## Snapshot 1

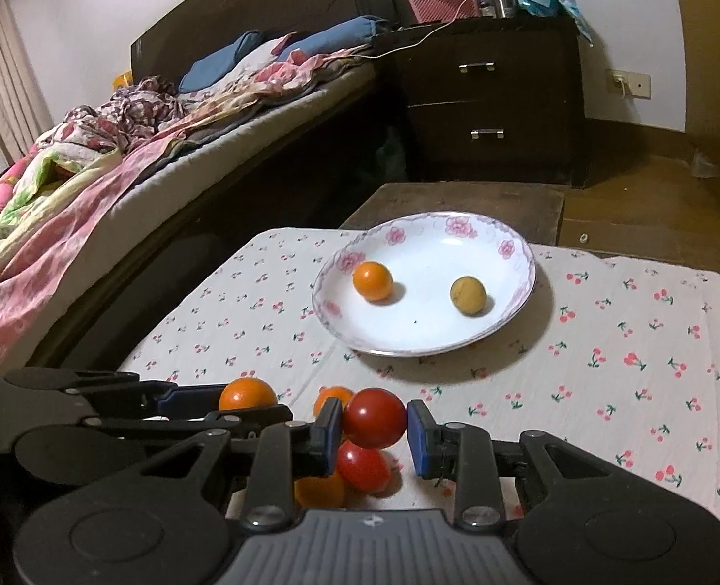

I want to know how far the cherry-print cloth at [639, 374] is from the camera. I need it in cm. 19.3 cm
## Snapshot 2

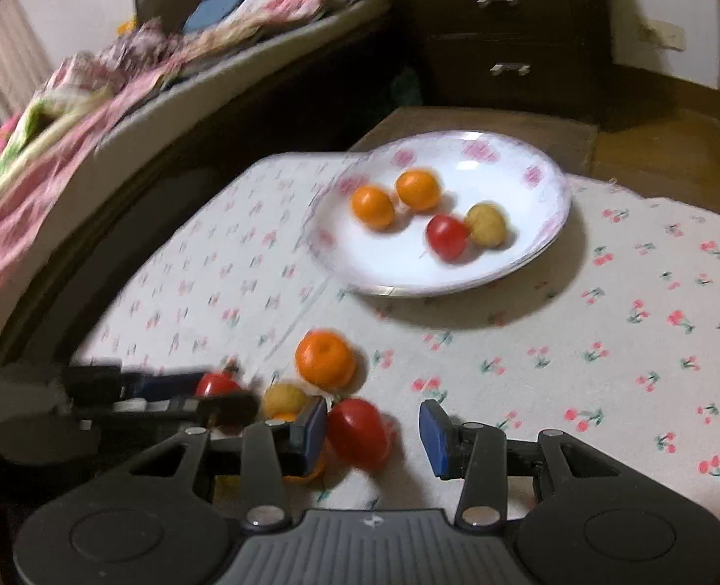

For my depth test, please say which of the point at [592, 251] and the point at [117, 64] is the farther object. the point at [117, 64]
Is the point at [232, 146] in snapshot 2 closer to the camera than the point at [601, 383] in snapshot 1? no
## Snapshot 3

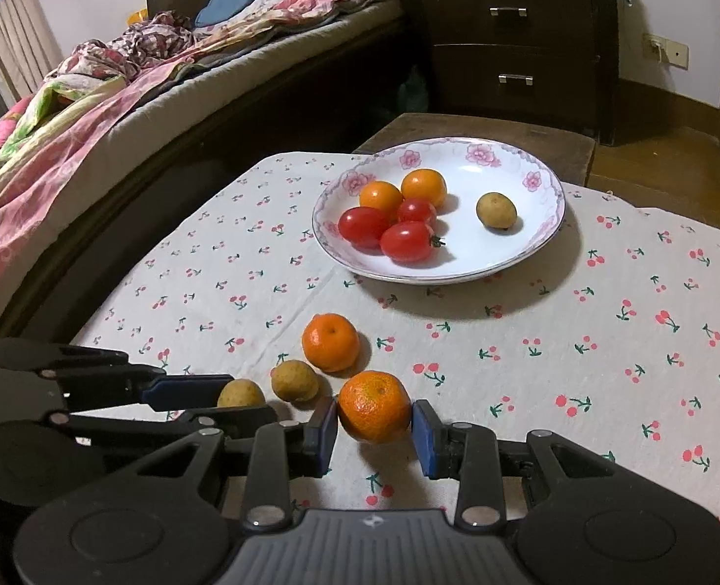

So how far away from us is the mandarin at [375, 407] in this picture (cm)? 13.5 cm
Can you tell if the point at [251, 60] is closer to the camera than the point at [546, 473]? no
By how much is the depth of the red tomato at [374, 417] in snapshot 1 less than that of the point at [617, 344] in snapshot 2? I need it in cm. 2.8 cm
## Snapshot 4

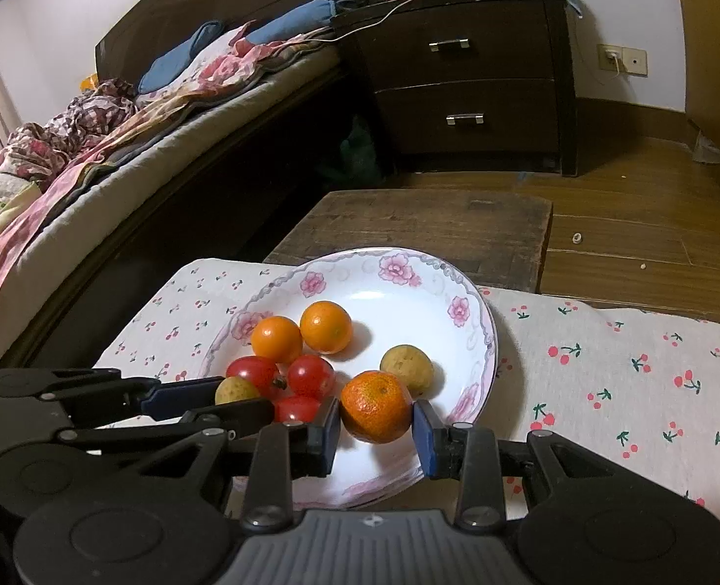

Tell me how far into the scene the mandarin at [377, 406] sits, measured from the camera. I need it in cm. 13.6 cm
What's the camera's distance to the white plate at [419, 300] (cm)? 24.0 cm
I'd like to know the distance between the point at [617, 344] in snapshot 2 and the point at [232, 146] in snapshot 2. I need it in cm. 53.0 cm
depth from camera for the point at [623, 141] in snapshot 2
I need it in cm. 71.0 cm
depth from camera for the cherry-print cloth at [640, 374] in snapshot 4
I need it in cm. 15.6 cm
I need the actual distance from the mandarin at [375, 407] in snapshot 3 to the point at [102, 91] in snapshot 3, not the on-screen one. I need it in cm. 56.1 cm
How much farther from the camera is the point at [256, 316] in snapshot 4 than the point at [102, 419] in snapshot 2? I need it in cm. 14.7 cm
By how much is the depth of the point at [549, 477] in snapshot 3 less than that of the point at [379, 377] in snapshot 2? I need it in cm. 13.7 cm
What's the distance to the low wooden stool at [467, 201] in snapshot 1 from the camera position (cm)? 45.6 cm
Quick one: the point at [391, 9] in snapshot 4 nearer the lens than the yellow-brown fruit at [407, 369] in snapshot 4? no
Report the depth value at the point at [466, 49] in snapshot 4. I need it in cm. 68.3 cm
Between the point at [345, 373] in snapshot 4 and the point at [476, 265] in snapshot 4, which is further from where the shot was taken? the point at [476, 265] in snapshot 4
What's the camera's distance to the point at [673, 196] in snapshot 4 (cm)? 63.9 cm
